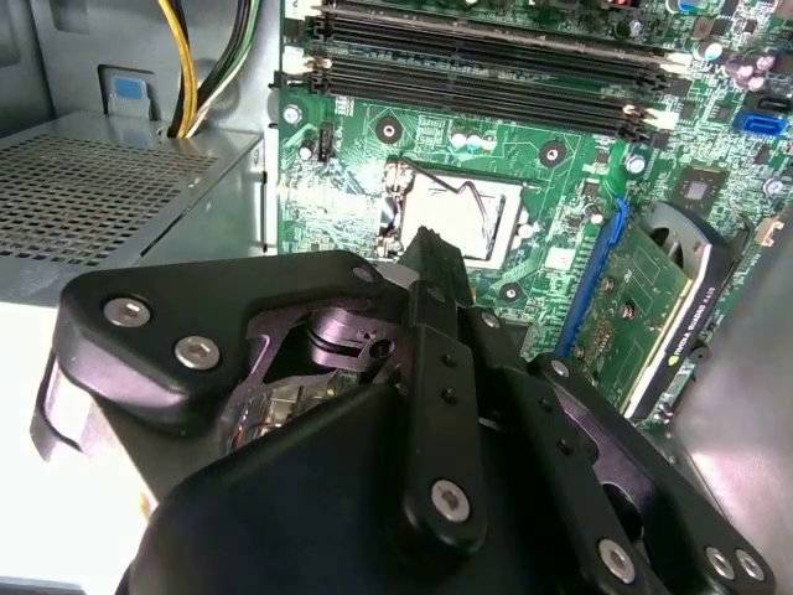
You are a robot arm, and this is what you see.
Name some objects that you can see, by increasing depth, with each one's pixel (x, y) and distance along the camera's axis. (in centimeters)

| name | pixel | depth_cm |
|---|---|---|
| metal perforated drive cage | [79, 192] | 15.3 |
| yellow cable | [190, 81] | 18.6 |
| green motherboard | [537, 139] | 21.9 |

